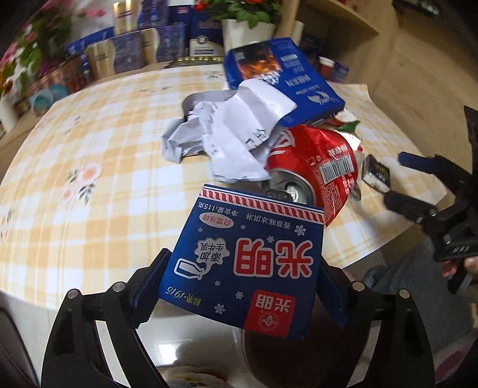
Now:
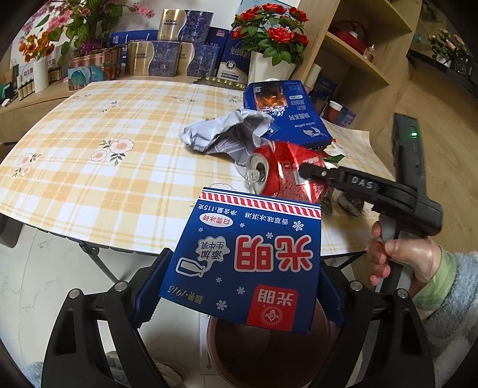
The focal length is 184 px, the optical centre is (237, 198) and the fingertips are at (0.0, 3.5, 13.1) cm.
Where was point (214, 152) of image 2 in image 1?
[203, 149]
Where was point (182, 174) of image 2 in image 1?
[167, 193]
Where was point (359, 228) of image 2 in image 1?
[390, 207]
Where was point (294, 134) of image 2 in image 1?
[299, 104]
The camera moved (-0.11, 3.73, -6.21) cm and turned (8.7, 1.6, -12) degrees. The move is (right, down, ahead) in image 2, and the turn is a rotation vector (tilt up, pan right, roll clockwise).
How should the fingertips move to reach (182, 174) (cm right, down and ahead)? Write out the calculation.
In image 1: (167, 193)
Lens distortion: small
Without the rotation = (167, 193) rotated by (-8.7, -1.6, 12) degrees = (161, 206)
Parallax in y = 206 - 174 = 32 px
Pixels from centre = 206 - 198 = 8 px
Depth = (focal length · move down - pixels from centre · move ahead) / parallax = (184 · 3.73 - 8 · (-6.21)) / 32 = (686.32 - (-49.68)) / 32 = 736 / 32 = 23.0 cm
Right of the camera ≈ -7.1 cm
Down from the camera ≈ -3.1 cm
From the fingertips = (right, down, depth) - fingertips = (-7.1, -3.1, 23.0) - (0.0, 3.5, 13.1) = (-7.1, -6.6, 9.9) cm
Is that point where the fingertips would close? no
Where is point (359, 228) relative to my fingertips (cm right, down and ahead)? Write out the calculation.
In image 1: (390, 207)
Lens distortion: too large to triangulate
Depth ≈ 26.2 cm
Right of the camera ≈ 21.0 cm
Down from the camera ≈ 5.2 cm
From the fingertips = (right, down, depth) - fingertips = (21.0, 5.2, 26.2) - (0.0, 3.5, 13.1) = (21.0, 1.7, 13.1) cm
Is that point where the fingertips would close? no
